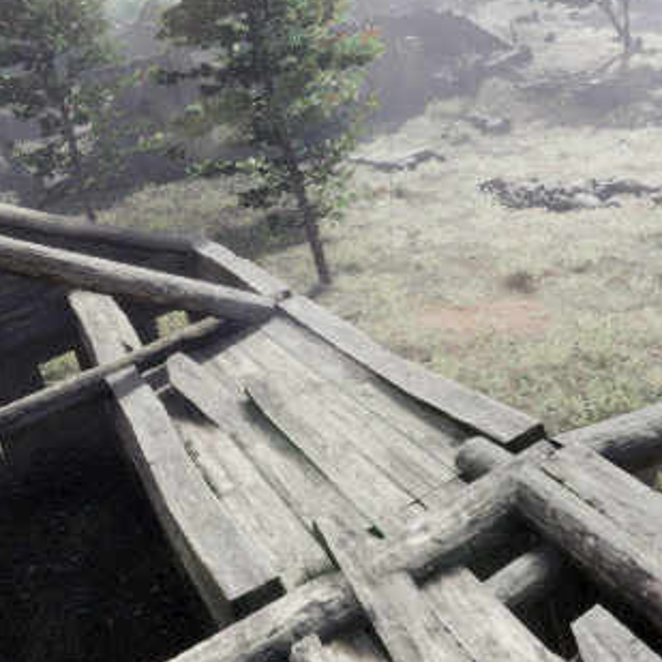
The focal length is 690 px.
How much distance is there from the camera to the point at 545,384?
1433cm

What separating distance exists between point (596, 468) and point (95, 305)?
8013 mm

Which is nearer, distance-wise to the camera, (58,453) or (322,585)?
(322,585)

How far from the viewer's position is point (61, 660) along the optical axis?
10790 millimetres

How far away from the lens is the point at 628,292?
18.1m

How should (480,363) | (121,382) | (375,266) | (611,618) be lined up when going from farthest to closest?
1. (375,266)
2. (480,363)
3. (121,382)
4. (611,618)

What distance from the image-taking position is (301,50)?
1691cm

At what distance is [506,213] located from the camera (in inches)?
979

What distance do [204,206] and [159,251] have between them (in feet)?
53.2

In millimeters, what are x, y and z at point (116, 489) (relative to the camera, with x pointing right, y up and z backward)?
(-4259, -3020, -13738)

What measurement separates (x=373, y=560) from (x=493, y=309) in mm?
13636

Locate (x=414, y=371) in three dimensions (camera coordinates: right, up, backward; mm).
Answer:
(795, -348, -7283)

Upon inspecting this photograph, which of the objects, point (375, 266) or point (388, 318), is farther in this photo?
point (375, 266)

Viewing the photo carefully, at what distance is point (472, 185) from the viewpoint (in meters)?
28.2

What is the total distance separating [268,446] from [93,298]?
580cm

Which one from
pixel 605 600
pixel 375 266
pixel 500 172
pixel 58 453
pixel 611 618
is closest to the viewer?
pixel 611 618

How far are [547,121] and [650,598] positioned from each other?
36113mm

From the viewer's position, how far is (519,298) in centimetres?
1864

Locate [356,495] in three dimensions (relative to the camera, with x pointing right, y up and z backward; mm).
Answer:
(161, -1269, -5934)

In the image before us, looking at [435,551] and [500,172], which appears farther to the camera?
[500,172]

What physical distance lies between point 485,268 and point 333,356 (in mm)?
12897

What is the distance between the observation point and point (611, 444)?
5856 millimetres

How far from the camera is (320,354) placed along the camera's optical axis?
8.22m
